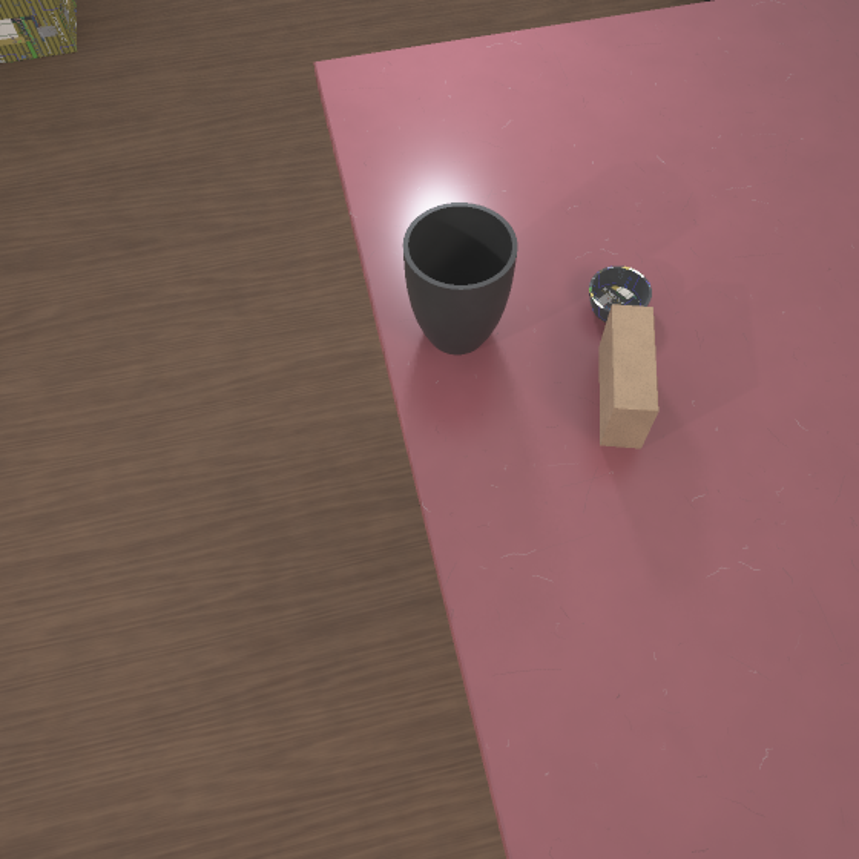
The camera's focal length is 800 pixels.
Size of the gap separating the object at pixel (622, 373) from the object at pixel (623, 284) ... 21 millimeters
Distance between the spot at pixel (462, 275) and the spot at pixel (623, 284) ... 161 millimeters
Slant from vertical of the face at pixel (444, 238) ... 3 deg
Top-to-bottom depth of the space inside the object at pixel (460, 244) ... 111 millimeters
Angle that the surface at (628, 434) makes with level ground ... 90 deg
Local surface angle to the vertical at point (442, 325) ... 7 deg
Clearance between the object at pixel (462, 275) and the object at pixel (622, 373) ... 89 millimeters
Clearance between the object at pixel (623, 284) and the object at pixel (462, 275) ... 87 millimeters
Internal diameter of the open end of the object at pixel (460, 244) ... 86 millimeters
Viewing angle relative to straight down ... 29 deg
